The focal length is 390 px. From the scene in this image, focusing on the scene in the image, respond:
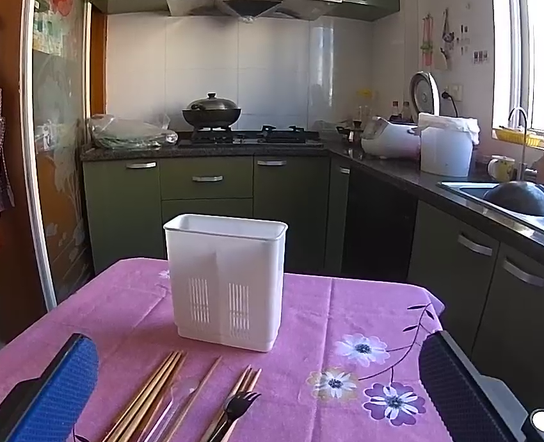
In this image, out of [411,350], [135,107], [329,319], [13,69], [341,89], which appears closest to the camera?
[411,350]

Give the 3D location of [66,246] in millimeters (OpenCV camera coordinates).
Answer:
(-945, 113, 1642)

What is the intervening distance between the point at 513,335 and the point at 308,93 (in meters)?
2.05

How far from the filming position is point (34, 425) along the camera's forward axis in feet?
0.22

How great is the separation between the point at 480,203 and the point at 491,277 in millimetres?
221

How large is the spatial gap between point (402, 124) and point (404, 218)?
55.2cm

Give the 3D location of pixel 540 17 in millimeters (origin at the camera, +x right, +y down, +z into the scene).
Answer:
(1164, -876, 1237)

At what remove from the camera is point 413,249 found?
4.006 feet

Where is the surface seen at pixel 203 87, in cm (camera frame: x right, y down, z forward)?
(-41.5, -82.8, 232.5)

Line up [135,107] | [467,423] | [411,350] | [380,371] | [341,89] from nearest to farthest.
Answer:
[467,423], [380,371], [411,350], [135,107], [341,89]

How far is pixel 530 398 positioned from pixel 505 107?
1.30m

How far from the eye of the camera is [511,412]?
0.226ft

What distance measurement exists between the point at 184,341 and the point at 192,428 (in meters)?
0.16

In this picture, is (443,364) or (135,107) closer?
(443,364)

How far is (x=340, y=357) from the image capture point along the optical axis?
1.558ft

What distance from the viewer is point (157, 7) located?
202.3cm

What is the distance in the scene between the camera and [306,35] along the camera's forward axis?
2348mm

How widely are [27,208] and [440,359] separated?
1.53 m

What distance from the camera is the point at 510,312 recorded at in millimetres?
742

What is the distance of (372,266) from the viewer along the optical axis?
1.55m

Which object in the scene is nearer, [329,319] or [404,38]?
[329,319]

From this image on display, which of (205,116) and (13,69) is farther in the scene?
(205,116)

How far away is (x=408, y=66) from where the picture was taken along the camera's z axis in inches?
80.31
